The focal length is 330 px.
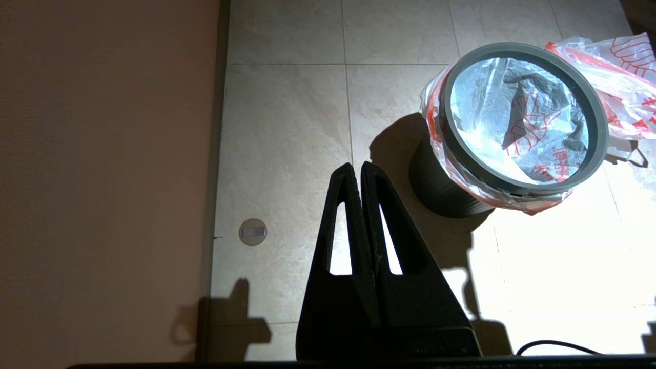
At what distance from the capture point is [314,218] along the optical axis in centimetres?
71.5

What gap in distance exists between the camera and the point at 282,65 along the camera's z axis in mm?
836

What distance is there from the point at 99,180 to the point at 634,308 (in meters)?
1.010

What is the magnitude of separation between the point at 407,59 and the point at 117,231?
0.775 metres

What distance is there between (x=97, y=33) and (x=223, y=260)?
1.517 ft

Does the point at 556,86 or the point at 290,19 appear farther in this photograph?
the point at 290,19

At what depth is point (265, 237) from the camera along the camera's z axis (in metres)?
0.693

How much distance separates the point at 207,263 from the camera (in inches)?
25.50

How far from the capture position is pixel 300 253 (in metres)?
0.687

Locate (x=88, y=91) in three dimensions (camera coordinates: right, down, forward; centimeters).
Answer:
(-21.8, -8.8, 30.5)

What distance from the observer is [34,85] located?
245 millimetres

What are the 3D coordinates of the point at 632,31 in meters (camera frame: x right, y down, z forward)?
(0.847, -0.431, 0.905)

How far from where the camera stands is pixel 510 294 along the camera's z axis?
70.0 centimetres

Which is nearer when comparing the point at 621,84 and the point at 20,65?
the point at 20,65

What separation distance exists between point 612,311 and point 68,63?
101.2 cm

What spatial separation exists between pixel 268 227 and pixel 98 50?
448 millimetres

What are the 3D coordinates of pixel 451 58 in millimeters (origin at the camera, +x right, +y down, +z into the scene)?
(333, -343, 873)

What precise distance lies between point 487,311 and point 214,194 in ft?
2.042

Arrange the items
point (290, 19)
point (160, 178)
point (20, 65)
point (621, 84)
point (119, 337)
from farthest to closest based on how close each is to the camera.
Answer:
point (290, 19)
point (621, 84)
point (160, 178)
point (119, 337)
point (20, 65)

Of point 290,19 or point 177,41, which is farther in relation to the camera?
point 290,19

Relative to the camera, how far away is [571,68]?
513mm

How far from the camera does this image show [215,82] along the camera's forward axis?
29.03 inches

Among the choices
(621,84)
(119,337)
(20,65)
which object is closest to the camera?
(20,65)
